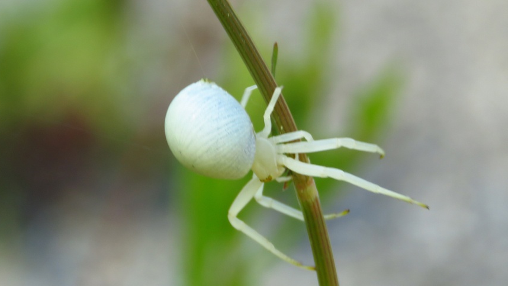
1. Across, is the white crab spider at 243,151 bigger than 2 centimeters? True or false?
false
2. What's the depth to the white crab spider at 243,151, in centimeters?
6.3
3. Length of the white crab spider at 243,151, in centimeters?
1.9
